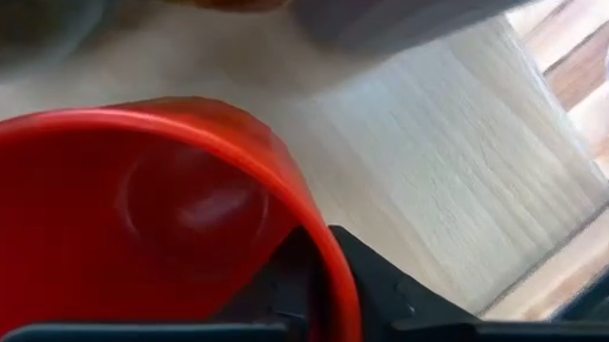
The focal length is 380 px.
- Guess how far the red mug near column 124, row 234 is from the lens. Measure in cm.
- 13.4 centimeters
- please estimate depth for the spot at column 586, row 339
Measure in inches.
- 1.4 inches
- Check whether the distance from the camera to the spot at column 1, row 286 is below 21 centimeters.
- yep
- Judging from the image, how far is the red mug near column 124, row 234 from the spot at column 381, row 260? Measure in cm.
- 9.7 centimeters
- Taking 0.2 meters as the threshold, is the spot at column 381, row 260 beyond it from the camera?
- nope
